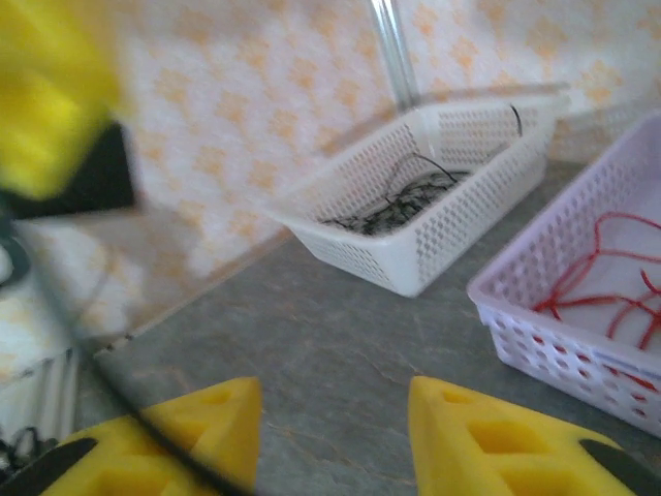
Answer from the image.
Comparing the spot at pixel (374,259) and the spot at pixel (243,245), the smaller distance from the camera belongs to the spot at pixel (374,259).
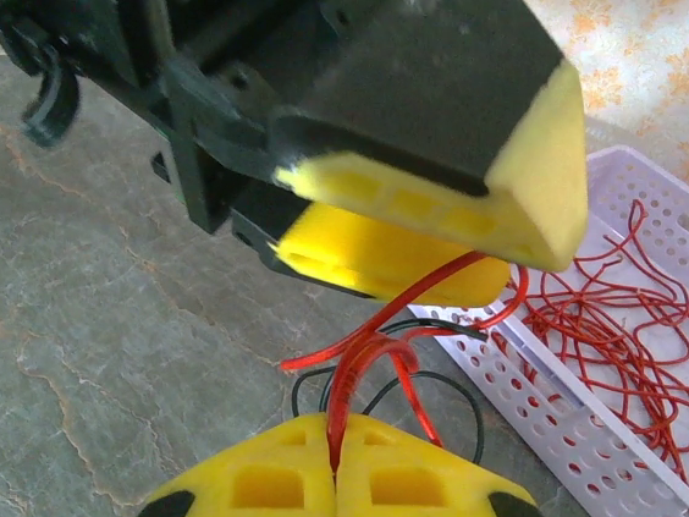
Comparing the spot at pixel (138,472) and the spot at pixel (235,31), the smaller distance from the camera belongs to the spot at pixel (235,31).
